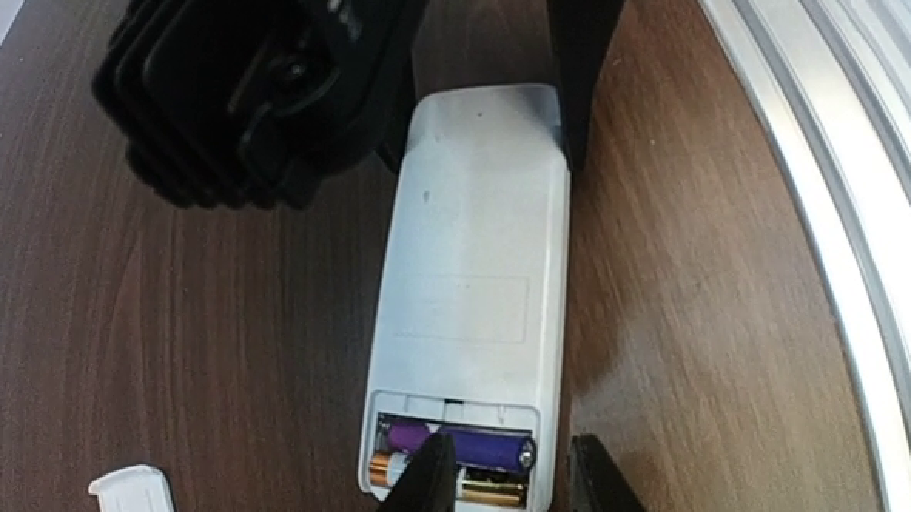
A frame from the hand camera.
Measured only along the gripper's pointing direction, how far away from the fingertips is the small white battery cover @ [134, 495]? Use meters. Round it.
About 0.02 m
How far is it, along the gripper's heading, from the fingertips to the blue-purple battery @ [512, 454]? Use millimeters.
About 18 mm
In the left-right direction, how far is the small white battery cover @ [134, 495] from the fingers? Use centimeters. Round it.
15 cm left
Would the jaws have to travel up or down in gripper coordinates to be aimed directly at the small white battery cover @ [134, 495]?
Down
